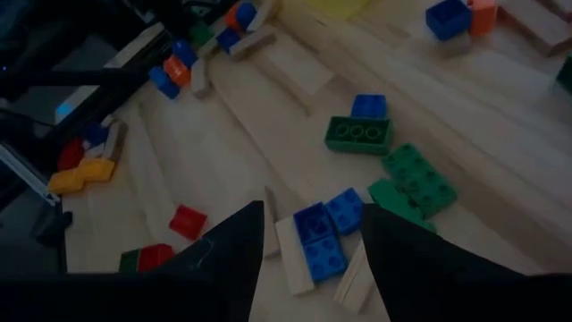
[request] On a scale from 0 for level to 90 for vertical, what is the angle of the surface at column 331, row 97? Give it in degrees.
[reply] 0°.
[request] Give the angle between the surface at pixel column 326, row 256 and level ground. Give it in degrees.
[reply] 3°.
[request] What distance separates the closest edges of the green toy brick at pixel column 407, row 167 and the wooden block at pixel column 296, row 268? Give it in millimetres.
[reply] 102 mm.
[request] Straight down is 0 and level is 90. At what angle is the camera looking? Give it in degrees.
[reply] 36°.
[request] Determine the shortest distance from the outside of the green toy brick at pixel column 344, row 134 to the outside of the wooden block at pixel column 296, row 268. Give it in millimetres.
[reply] 81 mm.
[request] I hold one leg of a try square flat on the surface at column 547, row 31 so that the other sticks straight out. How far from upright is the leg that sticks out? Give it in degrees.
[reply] 1°.
